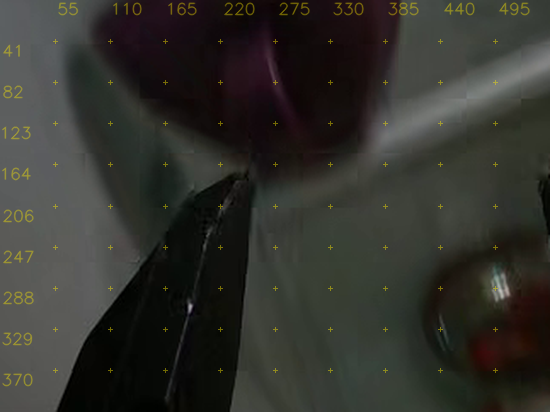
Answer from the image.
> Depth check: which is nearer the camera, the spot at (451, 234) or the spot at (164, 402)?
spot at (164, 402)
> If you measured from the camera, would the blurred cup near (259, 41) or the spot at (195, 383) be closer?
spot at (195, 383)
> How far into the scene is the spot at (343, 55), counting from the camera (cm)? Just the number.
18.2
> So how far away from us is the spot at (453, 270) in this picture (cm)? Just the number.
60.1
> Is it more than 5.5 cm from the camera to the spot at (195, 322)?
yes
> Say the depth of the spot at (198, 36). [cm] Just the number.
17.3
